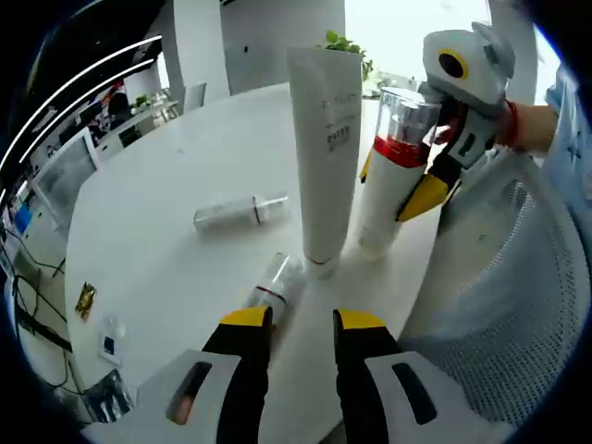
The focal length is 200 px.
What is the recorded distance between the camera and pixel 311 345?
0.147 meters

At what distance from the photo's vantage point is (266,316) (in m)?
0.096

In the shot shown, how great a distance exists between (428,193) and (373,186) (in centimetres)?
4.5

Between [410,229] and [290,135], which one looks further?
[290,135]

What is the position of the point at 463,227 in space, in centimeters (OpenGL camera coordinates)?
(23.4, -0.7, -20.7)

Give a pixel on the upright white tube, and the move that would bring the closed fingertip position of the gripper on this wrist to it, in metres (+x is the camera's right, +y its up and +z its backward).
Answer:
[323,157], offset (0.014, 0.082, 0.032)

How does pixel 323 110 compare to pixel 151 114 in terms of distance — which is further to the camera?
pixel 151 114

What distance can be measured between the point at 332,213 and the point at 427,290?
0.148m

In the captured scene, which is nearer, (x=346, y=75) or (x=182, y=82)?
(x=346, y=75)

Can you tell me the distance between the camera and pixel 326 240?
0.144 m

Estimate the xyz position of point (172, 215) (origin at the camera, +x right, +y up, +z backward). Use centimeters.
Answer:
(-20.3, 1.0, -26.6)

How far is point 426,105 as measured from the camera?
0.086m

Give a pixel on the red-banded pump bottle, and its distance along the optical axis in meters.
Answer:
[388,177], 0.129 meters

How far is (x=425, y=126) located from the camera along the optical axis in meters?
0.097

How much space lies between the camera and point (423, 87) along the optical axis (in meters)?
0.130

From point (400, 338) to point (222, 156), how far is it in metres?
0.433

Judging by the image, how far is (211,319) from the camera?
16.2cm

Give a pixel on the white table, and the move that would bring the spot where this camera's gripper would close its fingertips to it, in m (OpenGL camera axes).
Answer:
[139, 232], offset (-0.264, 0.033, -0.121)

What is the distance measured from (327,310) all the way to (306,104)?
0.540 ft

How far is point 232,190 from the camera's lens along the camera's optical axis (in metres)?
0.299
